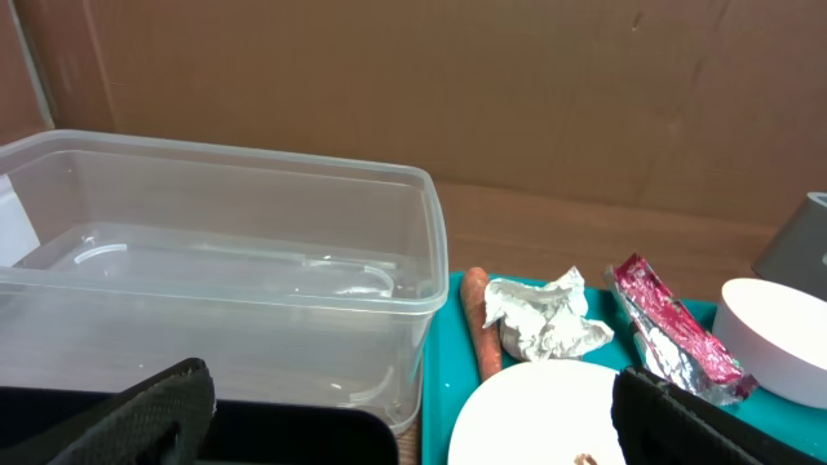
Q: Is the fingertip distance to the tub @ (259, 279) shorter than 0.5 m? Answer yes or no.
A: yes
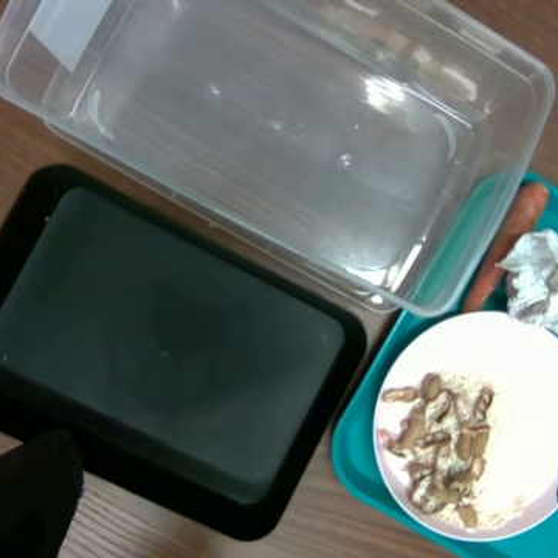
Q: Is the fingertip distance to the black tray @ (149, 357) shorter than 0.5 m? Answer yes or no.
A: yes
